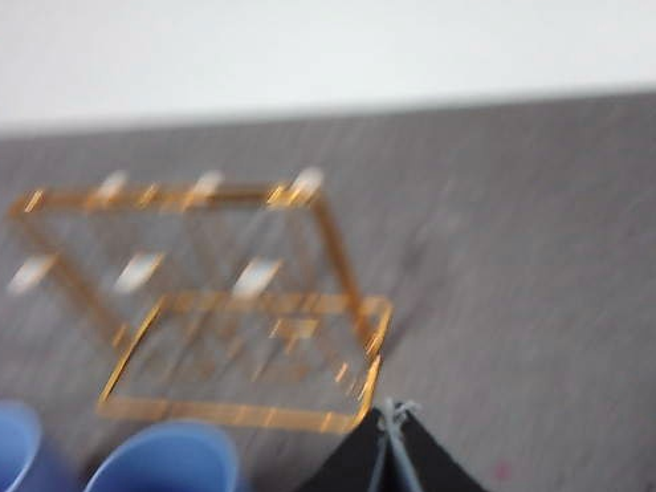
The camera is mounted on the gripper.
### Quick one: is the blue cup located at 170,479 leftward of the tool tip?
Yes

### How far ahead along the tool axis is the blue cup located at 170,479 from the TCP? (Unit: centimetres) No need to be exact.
19 centimetres

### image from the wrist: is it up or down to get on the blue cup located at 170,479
Down

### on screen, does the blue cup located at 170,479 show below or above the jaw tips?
Below

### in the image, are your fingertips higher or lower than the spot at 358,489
Higher

